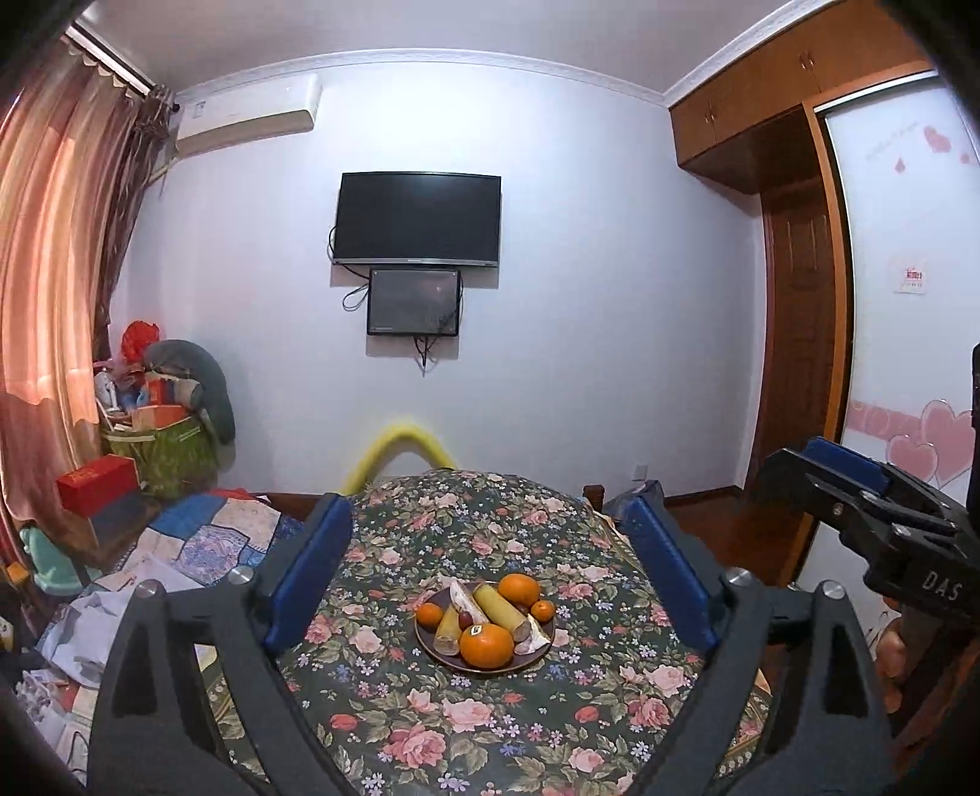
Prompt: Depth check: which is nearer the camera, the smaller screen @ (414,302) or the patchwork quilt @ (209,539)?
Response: The patchwork quilt

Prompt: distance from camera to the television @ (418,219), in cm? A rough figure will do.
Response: 149 centimeters

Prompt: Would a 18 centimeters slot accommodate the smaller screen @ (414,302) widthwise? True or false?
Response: False

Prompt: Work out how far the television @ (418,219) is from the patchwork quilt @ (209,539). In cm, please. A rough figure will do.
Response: 144 centimeters

